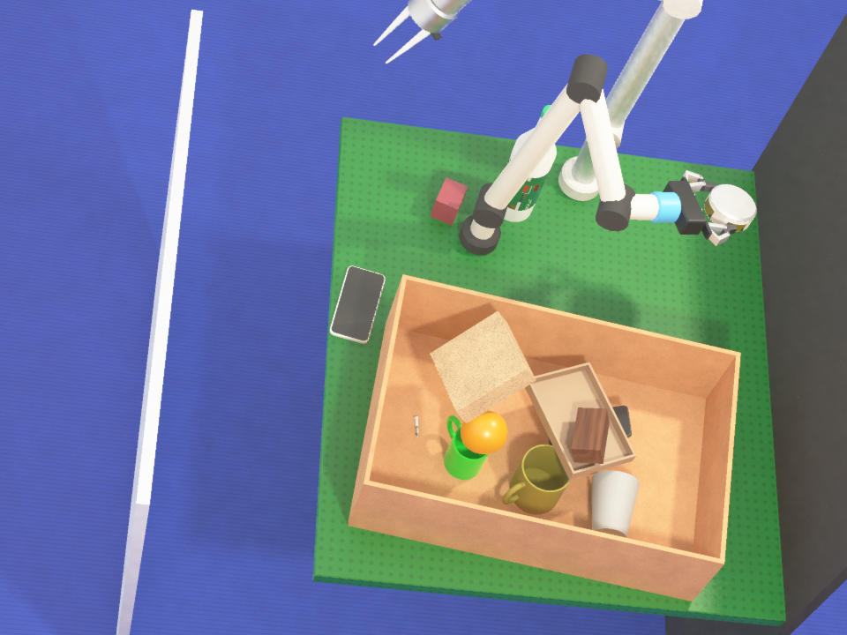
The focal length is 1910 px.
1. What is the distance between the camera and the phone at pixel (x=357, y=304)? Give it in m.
3.4
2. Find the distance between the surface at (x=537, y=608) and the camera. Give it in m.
3.9
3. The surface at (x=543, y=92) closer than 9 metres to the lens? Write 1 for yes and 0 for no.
1
